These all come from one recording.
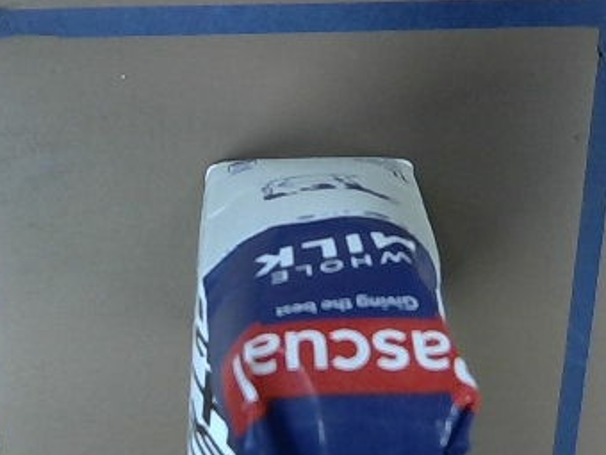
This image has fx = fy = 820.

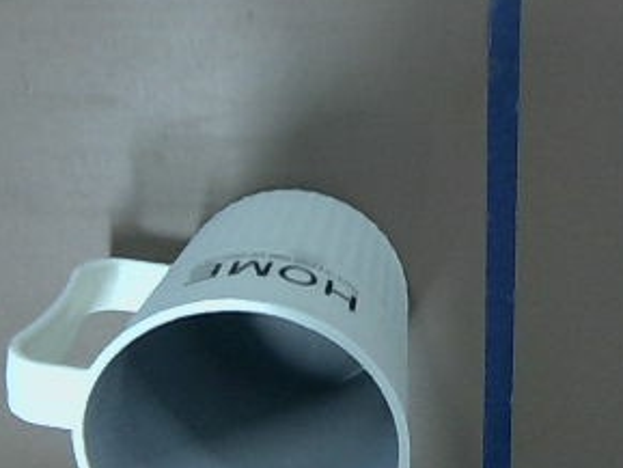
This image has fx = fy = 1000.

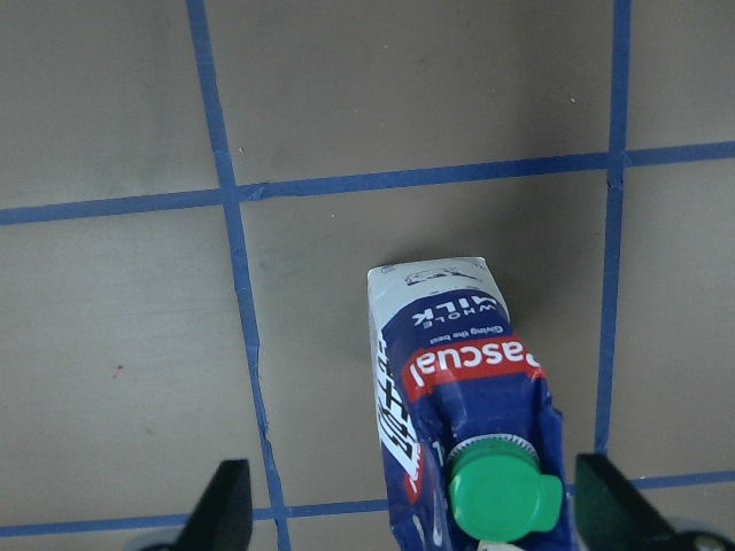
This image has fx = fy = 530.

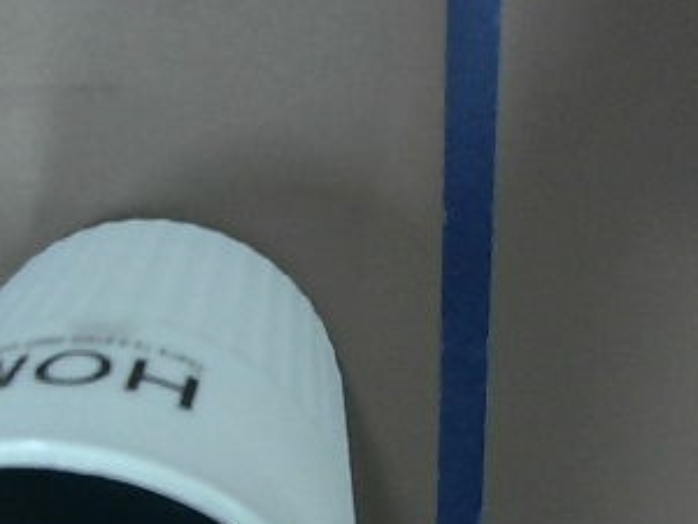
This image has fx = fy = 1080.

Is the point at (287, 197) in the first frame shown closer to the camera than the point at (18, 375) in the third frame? yes
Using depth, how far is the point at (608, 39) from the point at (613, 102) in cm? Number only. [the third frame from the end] 1.8
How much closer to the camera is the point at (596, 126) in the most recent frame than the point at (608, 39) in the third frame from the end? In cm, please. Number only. 3.7
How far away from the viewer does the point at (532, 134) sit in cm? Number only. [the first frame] 30.9
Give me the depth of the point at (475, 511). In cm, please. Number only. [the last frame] 25.6
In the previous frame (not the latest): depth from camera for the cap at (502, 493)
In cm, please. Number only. 16.6
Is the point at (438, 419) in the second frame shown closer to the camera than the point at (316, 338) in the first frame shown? no
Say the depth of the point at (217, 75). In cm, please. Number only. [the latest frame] 22.6
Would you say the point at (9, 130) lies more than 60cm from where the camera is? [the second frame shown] no
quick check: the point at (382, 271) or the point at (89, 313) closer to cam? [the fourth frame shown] point at (89, 313)
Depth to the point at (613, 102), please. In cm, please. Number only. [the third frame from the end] 27.4
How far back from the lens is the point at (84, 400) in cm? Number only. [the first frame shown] 33.3
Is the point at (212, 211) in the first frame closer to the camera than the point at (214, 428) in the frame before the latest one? yes
